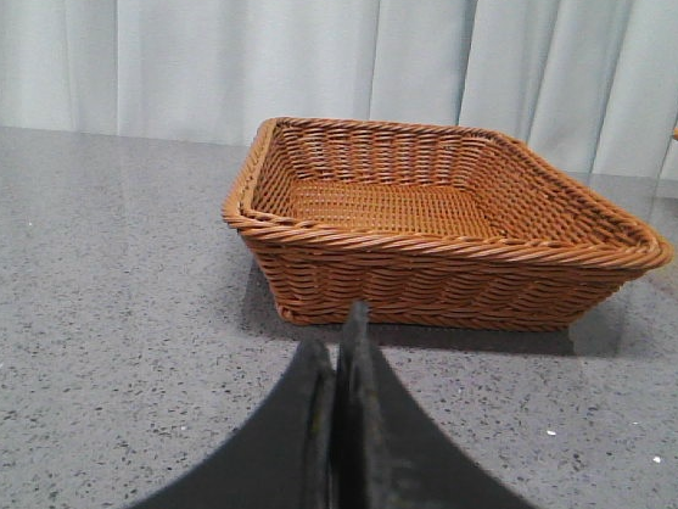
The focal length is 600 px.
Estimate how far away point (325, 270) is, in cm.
30.6
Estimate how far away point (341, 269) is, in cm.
30.4
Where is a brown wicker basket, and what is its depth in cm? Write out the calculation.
Position in the image: (442, 280)
Edges: (223, 218), (656, 231)
Span in pixels = sqrt((656 - 223)^2 + (231 - 218)^2) = 433 px
Real span: about 24.0 cm
Distance from the camera = focal length * real span / span in pixels = 600 * 24.0 / 433 = 33.3 cm
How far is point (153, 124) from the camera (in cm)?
76.3
